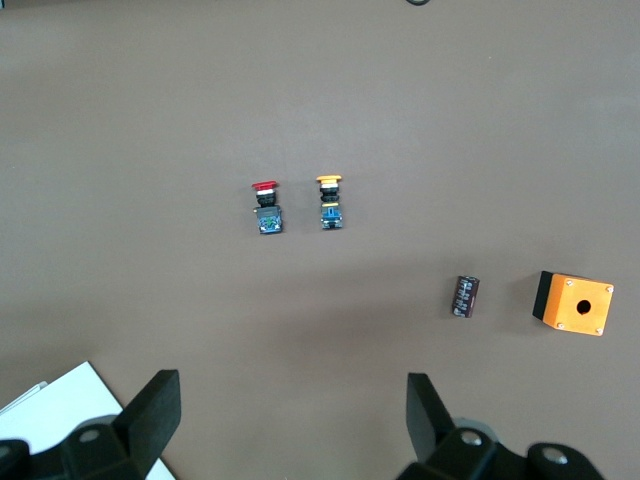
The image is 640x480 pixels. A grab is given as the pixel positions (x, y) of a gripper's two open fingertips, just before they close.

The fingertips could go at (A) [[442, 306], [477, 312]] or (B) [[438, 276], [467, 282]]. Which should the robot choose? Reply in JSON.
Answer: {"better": "A", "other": "finger_hits_object"}

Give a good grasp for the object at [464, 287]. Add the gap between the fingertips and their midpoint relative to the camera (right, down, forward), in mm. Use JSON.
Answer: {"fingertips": [[441, 294], [483, 298]], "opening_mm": 68, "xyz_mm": [225, 88, 619]}

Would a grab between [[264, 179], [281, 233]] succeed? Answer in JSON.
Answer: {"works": true}

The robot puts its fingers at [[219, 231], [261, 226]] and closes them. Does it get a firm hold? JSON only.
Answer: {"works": false, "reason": "finger_hits_object"}

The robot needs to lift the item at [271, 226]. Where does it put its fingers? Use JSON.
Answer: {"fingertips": [[250, 210], [286, 204]]}

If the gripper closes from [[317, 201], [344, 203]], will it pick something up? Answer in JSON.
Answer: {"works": true}

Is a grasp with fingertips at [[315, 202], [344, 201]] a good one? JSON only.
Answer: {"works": true}

